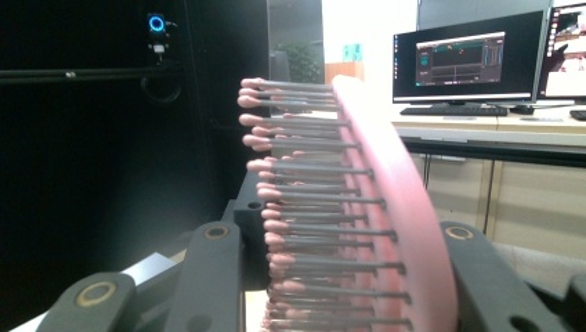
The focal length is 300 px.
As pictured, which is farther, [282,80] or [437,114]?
[282,80]

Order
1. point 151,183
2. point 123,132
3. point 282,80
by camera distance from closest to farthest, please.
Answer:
point 123,132 < point 151,183 < point 282,80

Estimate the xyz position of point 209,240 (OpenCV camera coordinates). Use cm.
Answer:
(-2.0, 1.8, 7.2)

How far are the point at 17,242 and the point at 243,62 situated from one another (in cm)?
106.6

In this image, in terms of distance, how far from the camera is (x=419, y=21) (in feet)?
12.712

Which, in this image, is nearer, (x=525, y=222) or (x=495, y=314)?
(x=495, y=314)

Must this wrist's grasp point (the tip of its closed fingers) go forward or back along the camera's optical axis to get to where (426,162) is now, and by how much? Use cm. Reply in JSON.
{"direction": "forward", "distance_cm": 113.2}

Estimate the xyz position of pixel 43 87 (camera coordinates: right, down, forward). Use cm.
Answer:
(-88.0, -27.3, 105.3)

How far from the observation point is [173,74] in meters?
1.410

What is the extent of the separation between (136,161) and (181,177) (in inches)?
10.01

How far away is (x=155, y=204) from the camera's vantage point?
1.470 metres

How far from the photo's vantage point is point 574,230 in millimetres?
1057

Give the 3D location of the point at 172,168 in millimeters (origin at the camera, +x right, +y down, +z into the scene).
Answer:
(-610, 14, 1520)

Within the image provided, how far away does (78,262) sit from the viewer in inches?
48.23

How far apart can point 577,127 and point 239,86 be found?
1221mm

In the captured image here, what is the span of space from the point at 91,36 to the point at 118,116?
32.0cm

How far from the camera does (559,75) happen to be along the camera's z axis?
1.187 m

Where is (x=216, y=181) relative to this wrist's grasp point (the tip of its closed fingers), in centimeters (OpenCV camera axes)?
(-39.3, 7.8, 140.6)

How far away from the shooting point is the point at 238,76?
1306 mm

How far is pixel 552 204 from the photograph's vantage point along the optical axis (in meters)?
1.071

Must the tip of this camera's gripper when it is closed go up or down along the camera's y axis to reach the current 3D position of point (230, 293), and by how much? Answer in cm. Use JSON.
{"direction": "down", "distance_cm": 1.7}

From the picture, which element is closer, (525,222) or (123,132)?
(525,222)

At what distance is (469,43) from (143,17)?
57.47 inches

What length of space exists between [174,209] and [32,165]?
0.629 metres

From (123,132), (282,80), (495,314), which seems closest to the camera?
(495,314)

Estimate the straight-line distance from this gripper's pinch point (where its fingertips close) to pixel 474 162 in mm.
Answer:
1261

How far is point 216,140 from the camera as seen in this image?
4.751 feet
